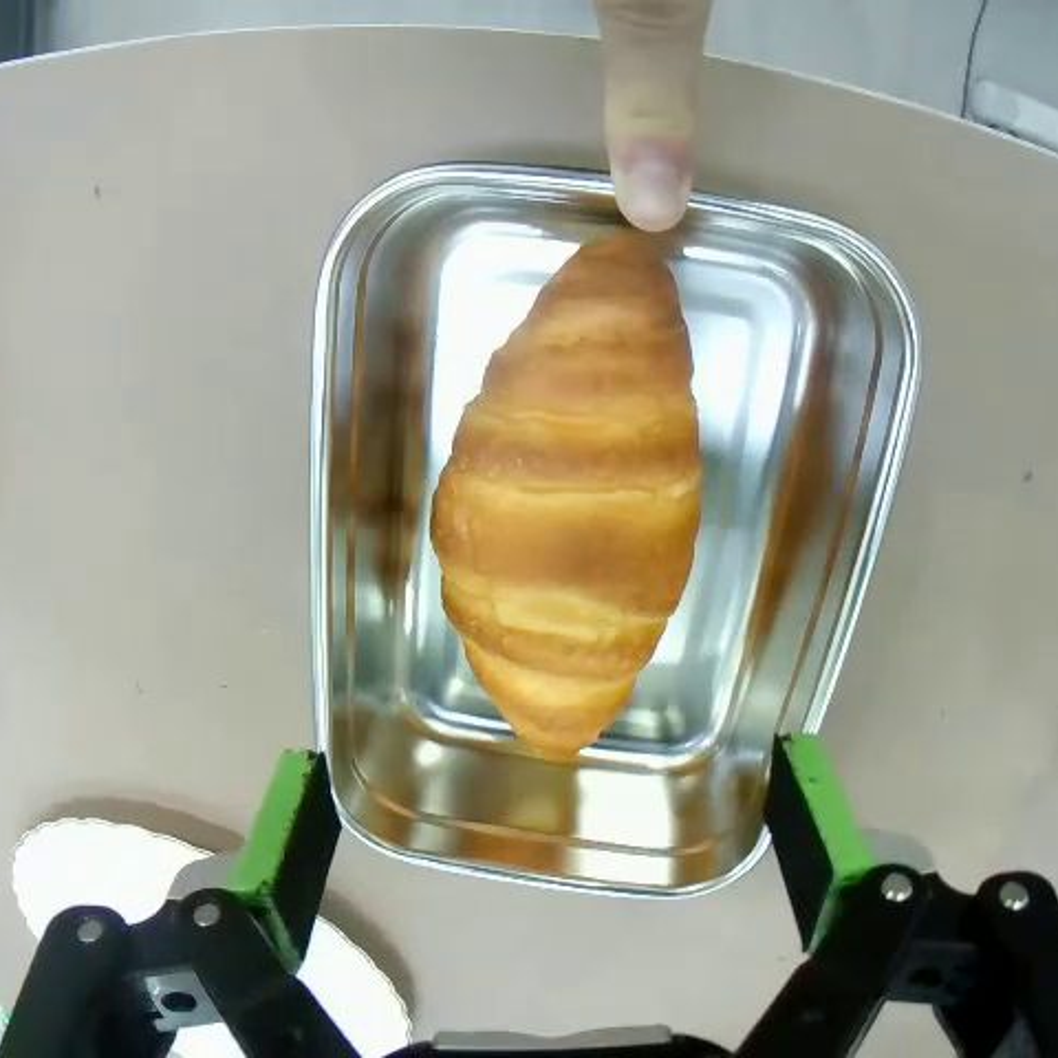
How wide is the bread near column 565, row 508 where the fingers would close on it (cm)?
Approximately 6.2 cm.
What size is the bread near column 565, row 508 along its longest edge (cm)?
Approximately 12.6 cm.
